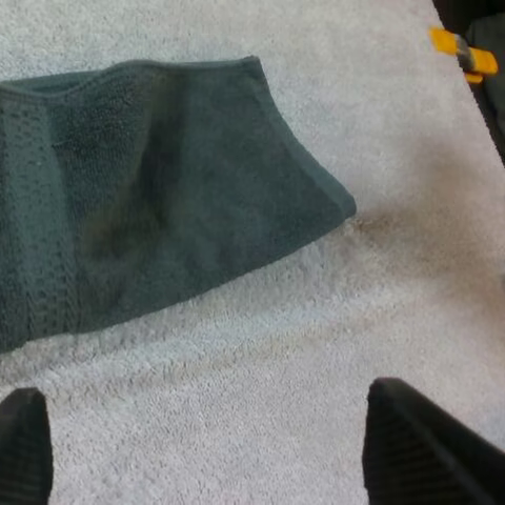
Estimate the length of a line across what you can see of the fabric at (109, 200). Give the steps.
True span ≈ 13.8 cm
Edge pixels: (79, 74), (138, 316)
Span in pixels = √((138 − 79)² + (316 − 74)²) = 249 px
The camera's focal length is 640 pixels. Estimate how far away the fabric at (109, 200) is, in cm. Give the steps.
Distance = focal length × true span / span in pixels = 640 × 13.8 / 249 = 35.5 cm
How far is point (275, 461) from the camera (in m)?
0.357
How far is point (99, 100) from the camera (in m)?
0.341
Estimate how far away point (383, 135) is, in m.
0.515
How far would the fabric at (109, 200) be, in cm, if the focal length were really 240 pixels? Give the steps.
Distance = focal length × true span / span in pixels = 240 × 13.8 / 249 = 13.3 cm
